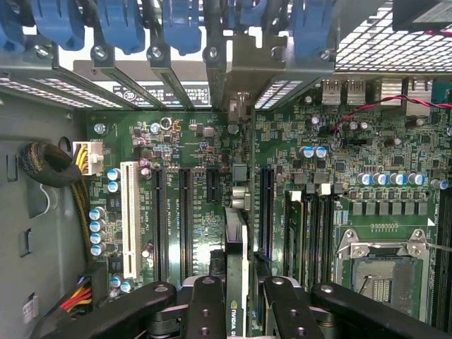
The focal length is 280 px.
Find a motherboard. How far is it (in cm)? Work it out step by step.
Location: (337, 204)
Endpoints: (89, 183), (439, 210)
Size in pixels = √((439 - 89)² + (210 - 183)²) = 351 px
Physical size ≈ 27.4 cm
Distance from the camera = focal length · physical size / size in pixels = 280 · 27.4 / 351 = 21.9 cm
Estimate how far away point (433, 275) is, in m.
0.222
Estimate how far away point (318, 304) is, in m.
0.097
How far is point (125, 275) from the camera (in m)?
0.204
